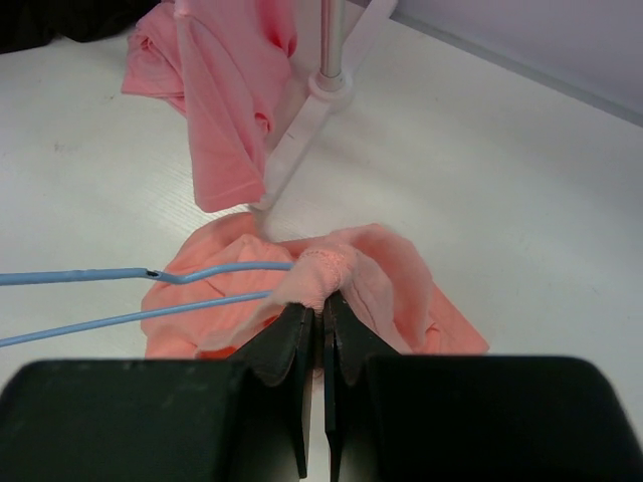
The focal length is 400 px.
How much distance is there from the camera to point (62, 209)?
1.495 feet

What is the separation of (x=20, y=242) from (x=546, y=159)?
64.0 centimetres

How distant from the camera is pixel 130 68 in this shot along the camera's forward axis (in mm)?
497

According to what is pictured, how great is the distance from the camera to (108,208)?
45.8cm

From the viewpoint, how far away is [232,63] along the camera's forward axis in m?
0.272

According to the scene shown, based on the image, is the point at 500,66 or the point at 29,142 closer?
the point at 29,142

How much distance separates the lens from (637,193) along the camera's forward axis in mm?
494

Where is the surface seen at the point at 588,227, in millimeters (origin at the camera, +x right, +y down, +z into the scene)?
(330, -15, 478)

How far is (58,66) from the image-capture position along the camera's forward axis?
50.8cm

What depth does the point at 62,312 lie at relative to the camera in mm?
424

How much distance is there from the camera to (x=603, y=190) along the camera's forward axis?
493mm

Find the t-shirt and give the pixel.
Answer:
(402, 291)

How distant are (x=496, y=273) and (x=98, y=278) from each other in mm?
450

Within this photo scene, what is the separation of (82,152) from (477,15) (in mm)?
541

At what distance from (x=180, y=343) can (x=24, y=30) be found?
46.2 cm

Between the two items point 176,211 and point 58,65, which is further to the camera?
point 58,65

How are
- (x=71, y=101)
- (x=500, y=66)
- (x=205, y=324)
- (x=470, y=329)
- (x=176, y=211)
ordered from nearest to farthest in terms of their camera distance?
(x=205, y=324)
(x=470, y=329)
(x=176, y=211)
(x=71, y=101)
(x=500, y=66)

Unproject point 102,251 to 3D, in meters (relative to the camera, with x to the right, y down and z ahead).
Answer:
(-0.243, 0.014, 0.444)
